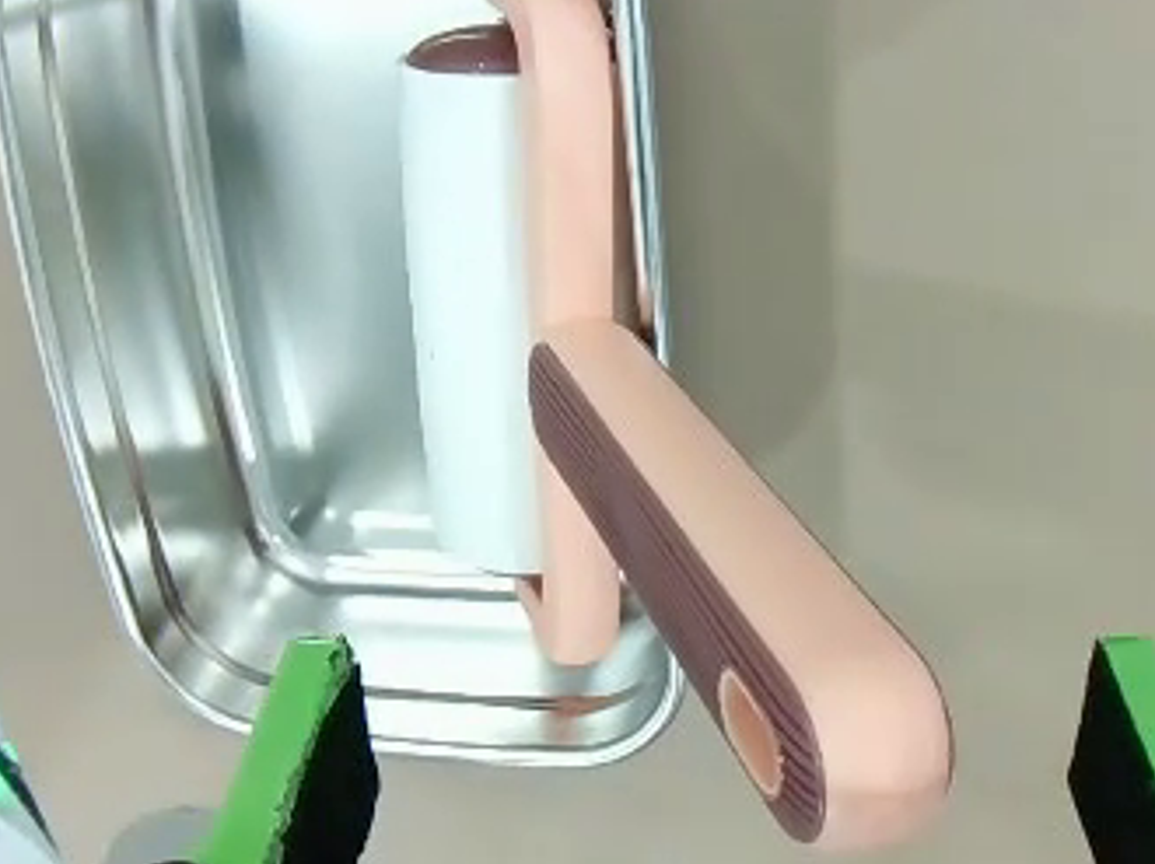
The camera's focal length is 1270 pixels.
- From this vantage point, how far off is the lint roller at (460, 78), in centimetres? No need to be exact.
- 21 cm from the camera.
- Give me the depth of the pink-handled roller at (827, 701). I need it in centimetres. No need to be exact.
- Its depth is about 12 cm.
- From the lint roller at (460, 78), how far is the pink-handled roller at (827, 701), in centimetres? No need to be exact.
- They're about 13 cm apart.
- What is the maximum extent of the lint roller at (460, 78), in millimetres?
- I'd put the lint roller at (460, 78) at 102 mm.
